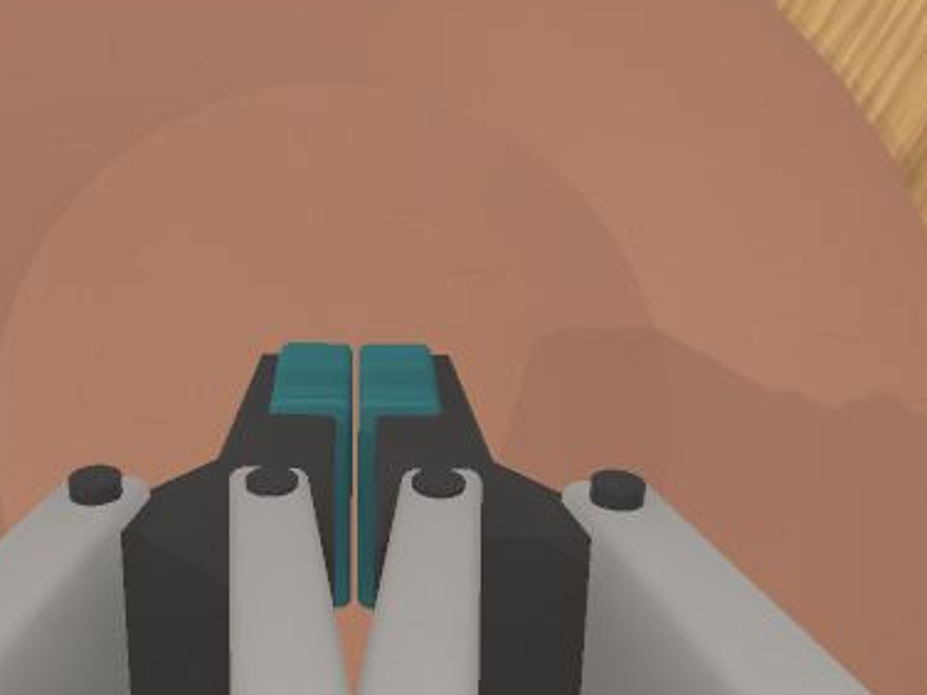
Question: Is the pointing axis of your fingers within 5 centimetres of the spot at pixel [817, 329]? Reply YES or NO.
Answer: NO

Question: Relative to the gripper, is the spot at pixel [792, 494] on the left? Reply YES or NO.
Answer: NO

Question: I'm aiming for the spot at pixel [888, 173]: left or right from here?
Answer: Right, as far as I can tell.

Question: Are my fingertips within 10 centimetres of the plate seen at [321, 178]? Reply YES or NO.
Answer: YES

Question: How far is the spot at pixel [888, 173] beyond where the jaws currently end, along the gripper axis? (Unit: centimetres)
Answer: Something like 6.4 centimetres.

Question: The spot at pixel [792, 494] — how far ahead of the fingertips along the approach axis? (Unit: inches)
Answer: 1.7 inches ahead.

